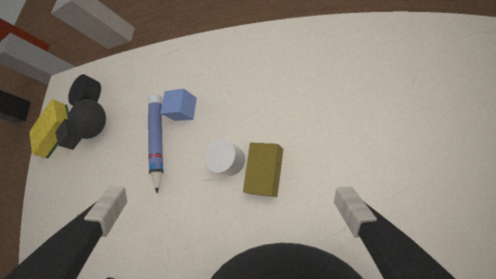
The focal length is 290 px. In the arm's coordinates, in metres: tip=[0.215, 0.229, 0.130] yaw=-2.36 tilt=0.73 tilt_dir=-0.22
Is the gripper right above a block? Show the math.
Block: at (263, 169)
Spot straight below the gripper: (295, 208)
Error right in the image ≈ -0.023 m
Error up in the image ≈ 0.036 m
Image right, in the arm's axes = (cos(yaw), sin(yaw)) = (cos(-2.36), sin(-2.36)) = (-0.710, -0.704)
Image up, in the arm's axes = (-sin(yaw), cos(yaw)) = (0.704, -0.710)
Move = error right * image right + error up * image up = -0.023 * (-0.710, -0.704) + 0.036 * (0.704, -0.710) = (0.042, -0.009) m
New position = tip + move = (0.215, 0.229) + (0.042, -0.009) = (0.257, 0.220) m
Length of the move = sqrt(0.042^2 + (-0.009)^2) = 0.043 m
Lined up (within 0.02 m)? 0.043 >= 0.02, so no
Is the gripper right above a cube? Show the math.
Cube: at (178, 105)
Spot straight below the gripper: (295, 208)
Error right in the image ≈ -0.115 m
Error up in the image ≈ 0.110 m
Image right, in the arm's axes = (cos(yaw), sin(yaw)) = (cos(-2.36), sin(-2.36)) = (-0.710, -0.704)
Image up, in the arm's axes = (-sin(yaw), cos(yaw)) = (0.704, -0.710)
Move = error right * image right + error up * image up = -0.115 * (-0.710, -0.704) + 0.110 * (0.704, -0.710) = (0.159, 0.003) m
New position = tip + move = (0.215, 0.229) + (0.159, 0.003) = (0.374, 0.232) m
Length of the move = sqrt(0.159^2 + 0.003^2) = 0.159 m
Lined up (within 0.02 m)? 0.159 >= 0.02, so no
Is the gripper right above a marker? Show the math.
Marker: at (155, 140)
Spot straight below the gripper: (295, 208)
Error right in the image ≈ -0.154 m
Error up in the image ≈ 0.079 m
Image right, in the arm's axes = (cos(yaw), sin(yaw)) = (cos(-2.36), sin(-2.36)) = (-0.710, -0.704)
Image up, in the arm's axes = (-sin(yaw), cos(yaw)) = (0.704, -0.710)
Move = error right * image right + error up * image up = -0.154 * (-0.710, -0.704) + 0.079 * (0.704, -0.710) = (0.165, 0.052) m
New position = tip + move = (0.215, 0.229) + (0.165, 0.052) = (0.380, 0.281) m
Length of the move = sqrt(0.165^2 + 0.052^2) = 0.173 m
Lined up (within 0.02 m)? 0.173 >= 0.02, so no
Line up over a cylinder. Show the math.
Cylinder: at (224, 158)
Spot straight below the gripper: (295, 208)
Error right in the image ≈ -0.060 m
Error up in the image ≈ 0.048 m
Image right, in the arm's axes = (cos(yaw), sin(yaw)) = (cos(-2.36), sin(-2.36)) = (-0.710, -0.704)
Image up, in the arm's axes = (-sin(yaw), cos(yaw)) = (0.704, -0.710)
Move = error right * image right + error up * image up = -0.060 * (-0.710, -0.704) + 0.048 * (0.704, -0.710) = (0.076, 0.008) m
New position = tip + move = (0.215, 0.229) + (0.076, 0.008) = (0.291, 0.237) m
Length of the move = sqrt(0.076^2 + 0.008^2) = 0.076 m
Already lined up (within 0.02 m)? 0.076 >= 0.02, so no
